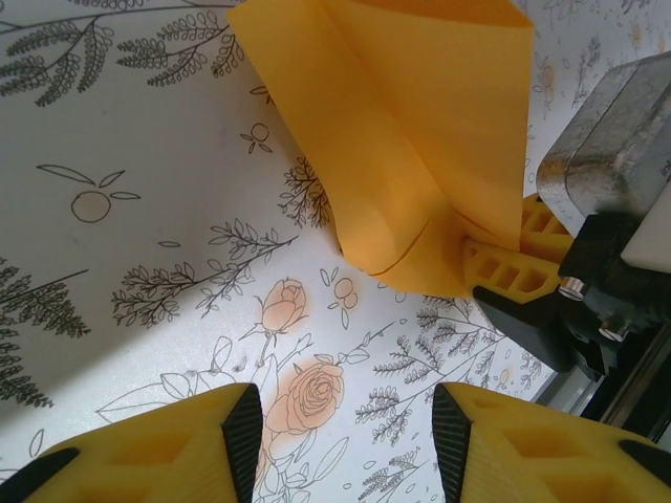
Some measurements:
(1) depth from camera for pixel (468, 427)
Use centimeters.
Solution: approx. 7.0 centimeters
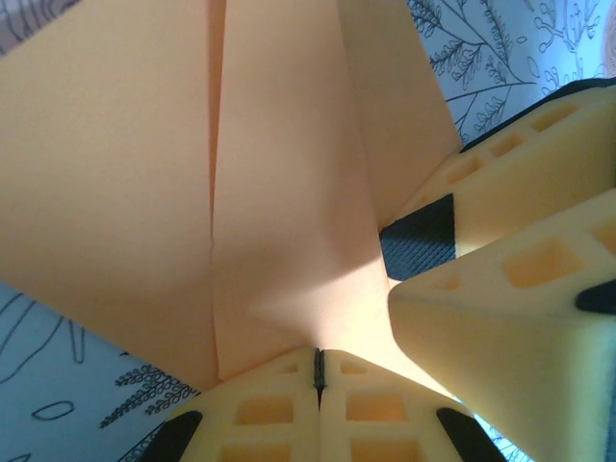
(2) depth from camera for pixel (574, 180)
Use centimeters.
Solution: approx. 8.6 centimeters
